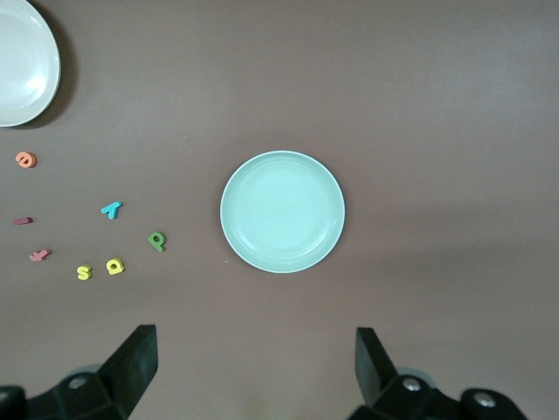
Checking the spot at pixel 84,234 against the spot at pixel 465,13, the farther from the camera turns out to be the spot at pixel 84,234.
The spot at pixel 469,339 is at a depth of 597 mm.
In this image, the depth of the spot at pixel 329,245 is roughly 553 mm.
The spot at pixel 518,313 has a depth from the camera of 585 mm.
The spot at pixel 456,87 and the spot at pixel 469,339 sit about 431 mm from each other.
